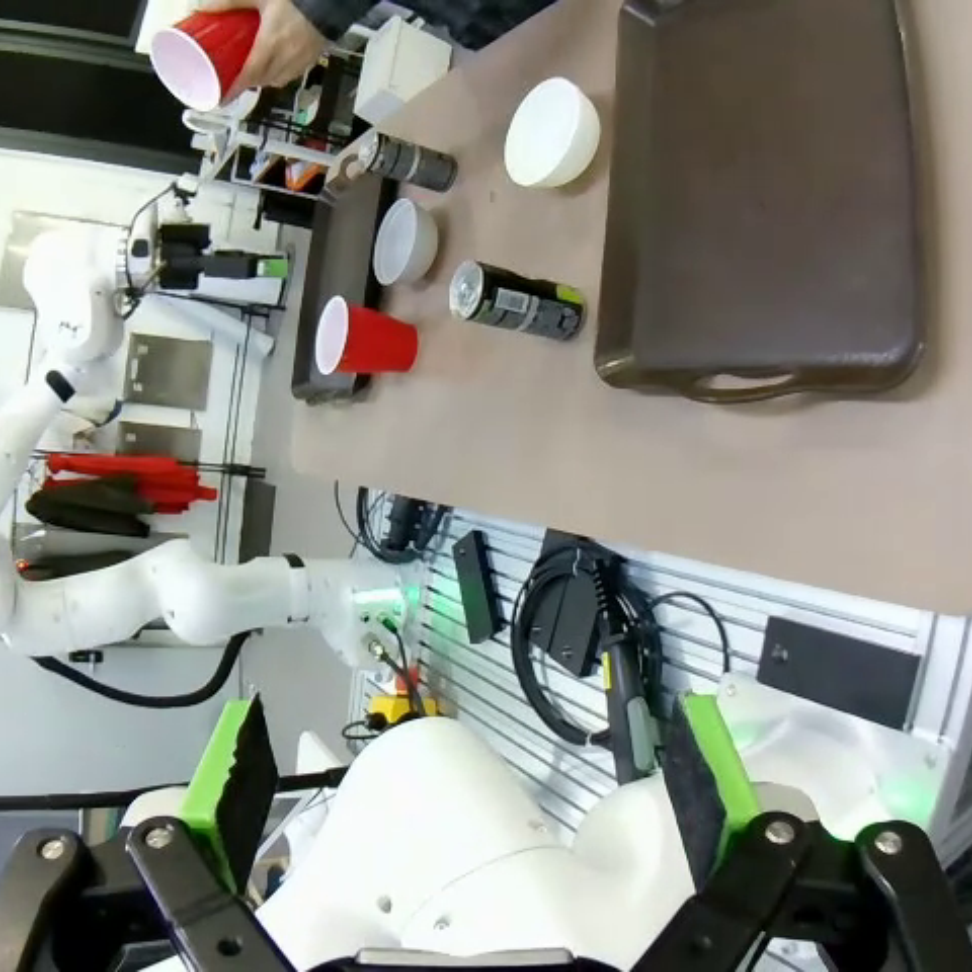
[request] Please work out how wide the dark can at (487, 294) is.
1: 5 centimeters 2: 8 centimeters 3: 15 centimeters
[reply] 1
